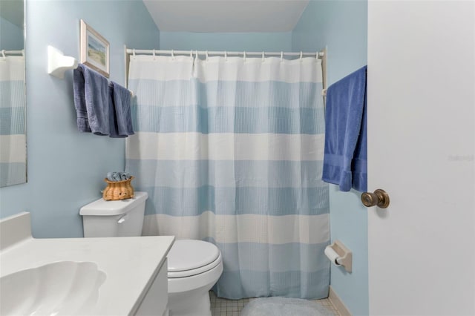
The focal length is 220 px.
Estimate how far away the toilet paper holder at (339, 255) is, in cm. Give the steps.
Endpoints: (326, 246), (351, 272)
True size ≈ 22.4 cm
Size in pixels = √((351 − 326)² + (272 − 246)²) = 36 px
Depth = focal length × true size ÷ size in pixels = 220 × 22.4 ÷ 36 = 136.9 cm
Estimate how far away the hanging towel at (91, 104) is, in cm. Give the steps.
Endpoints: (90, 68), (91, 133)
True size ≈ 30.6 cm
Size in pixels = √((91 − 90)² + (133 − 68)²) = 65 px
Depth = focal length × true size ÷ size in pixels = 220 × 30.6 ÷ 65 = 103.6 cm
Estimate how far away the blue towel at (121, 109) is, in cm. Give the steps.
Endpoints: (118, 84), (120, 137)
True size ≈ 31.2 cm
Size in pixels = √((120 − 118)² + (137 − 84)²) = 53 px
Depth = focal length × true size ÷ size in pixels = 220 × 31.2 ÷ 53 = 129.5 cm
